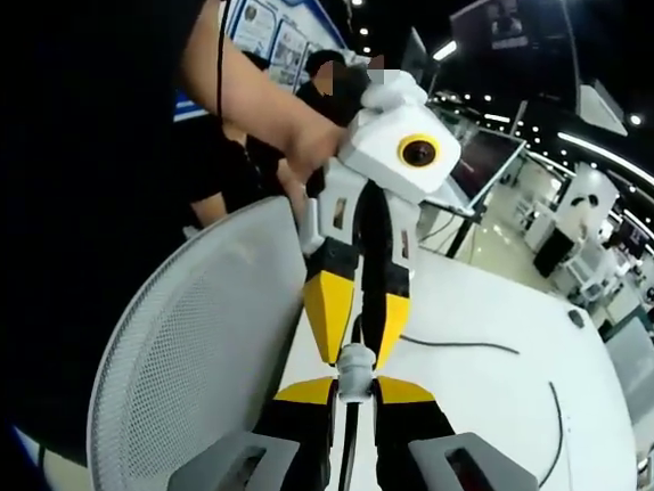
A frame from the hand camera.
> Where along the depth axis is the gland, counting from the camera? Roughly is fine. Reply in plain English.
That's 113mm.
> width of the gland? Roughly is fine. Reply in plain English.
I'd estimate 17mm.
